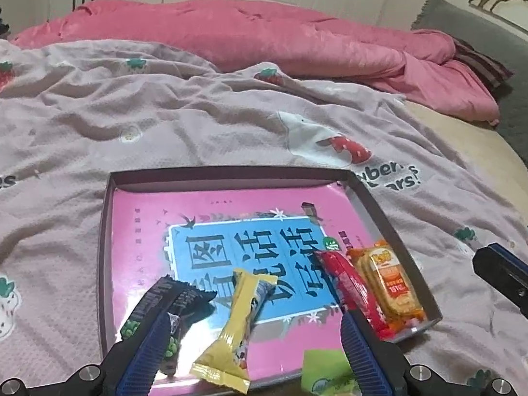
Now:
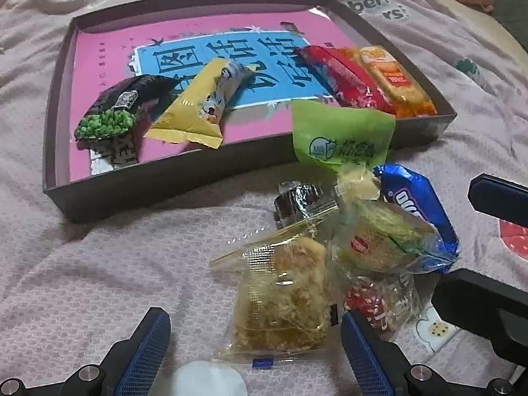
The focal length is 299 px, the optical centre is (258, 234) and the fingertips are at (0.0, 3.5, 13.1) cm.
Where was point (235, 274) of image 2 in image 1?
out of view
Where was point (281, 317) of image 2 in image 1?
out of view
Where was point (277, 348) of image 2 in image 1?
out of view
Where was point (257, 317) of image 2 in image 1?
out of view
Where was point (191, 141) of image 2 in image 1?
[226, 385]
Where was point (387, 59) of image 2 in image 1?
[392, 263]
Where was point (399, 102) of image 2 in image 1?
[394, 315]
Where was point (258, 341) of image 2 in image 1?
out of view
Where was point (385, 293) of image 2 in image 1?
out of view
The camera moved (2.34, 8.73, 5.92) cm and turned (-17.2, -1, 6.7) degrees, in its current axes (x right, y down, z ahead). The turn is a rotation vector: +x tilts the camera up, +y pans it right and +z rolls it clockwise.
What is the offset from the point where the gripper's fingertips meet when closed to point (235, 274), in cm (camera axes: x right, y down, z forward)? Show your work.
Same point in image 1: out of view, so can't triangulate
Depth by eye ≈ 14.8 cm
Right of the camera = (x − centre x) × depth / focal length = (235 − 258) × 14.8 / 299 = -1.1 cm
Down from the camera = (y − centre y) × depth / focal length = (274 − 234) × 14.8 / 299 = 2.0 cm
From the fingertips = (right, down, depth) − fingertips = (-1.1, 2.0, 14.8) − (0.0, 3.5, 13.1) = (-1.1, -1.5, 1.7) cm
Is that point where the fingertips would close? no
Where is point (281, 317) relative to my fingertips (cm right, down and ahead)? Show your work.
Same point in image 1: out of view, so can't triangulate
Depth by eye ≈ 12.0 cm
Right of the camera = (x − centre x) × depth / focal length = (281 − 258) × 12.0 / 299 = 0.9 cm
Down from the camera = (y − centre y) × depth / focal length = (317 − 234) × 12.0 / 299 = 3.3 cm
From the fingertips = (right, down, depth) − fingertips = (0.9, 3.3, 12.0) − (0.0, 3.5, 13.1) = (0.9, -0.2, -1.1) cm
Is that point where the fingertips would close? yes
